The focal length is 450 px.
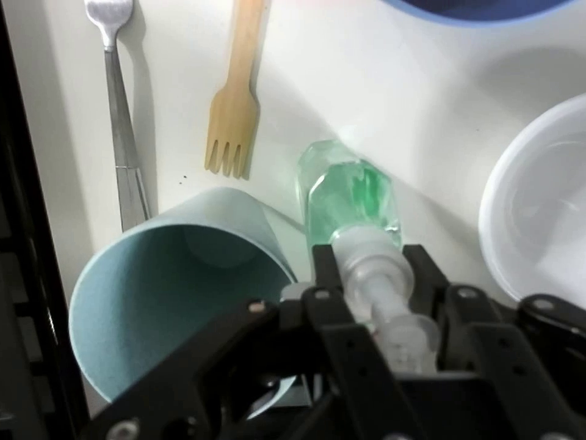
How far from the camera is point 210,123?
0.27 metres

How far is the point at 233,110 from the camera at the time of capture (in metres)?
0.27

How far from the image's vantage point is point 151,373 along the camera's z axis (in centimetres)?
9.5

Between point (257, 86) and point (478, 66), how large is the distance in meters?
0.13

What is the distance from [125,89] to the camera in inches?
10.29

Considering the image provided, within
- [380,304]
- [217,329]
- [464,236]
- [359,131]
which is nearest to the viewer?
[217,329]

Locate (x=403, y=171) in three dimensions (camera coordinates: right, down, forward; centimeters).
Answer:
(7.0, -3.1, 28.4)

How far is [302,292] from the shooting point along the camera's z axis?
141mm

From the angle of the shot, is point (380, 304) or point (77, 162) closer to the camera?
point (380, 304)

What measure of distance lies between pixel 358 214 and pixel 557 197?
17.6cm

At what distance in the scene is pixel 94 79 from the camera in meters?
0.26

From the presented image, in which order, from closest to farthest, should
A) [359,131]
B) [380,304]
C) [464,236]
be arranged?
1. [380,304]
2. [359,131]
3. [464,236]

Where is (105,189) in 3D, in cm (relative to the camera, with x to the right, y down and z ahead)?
(-11.7, -1.9, 27.9)

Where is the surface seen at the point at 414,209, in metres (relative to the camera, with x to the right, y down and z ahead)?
(0.079, -0.007, 0.293)

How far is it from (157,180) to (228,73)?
0.08m

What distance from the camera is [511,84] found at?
0.27 meters

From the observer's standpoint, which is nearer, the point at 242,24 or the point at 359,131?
the point at 242,24

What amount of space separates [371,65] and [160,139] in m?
0.13

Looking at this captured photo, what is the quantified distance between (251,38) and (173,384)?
0.702 feet

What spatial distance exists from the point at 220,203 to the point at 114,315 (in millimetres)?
70

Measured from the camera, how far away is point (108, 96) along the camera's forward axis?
256 millimetres

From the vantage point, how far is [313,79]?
0.27 metres

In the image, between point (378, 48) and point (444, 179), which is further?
point (444, 179)
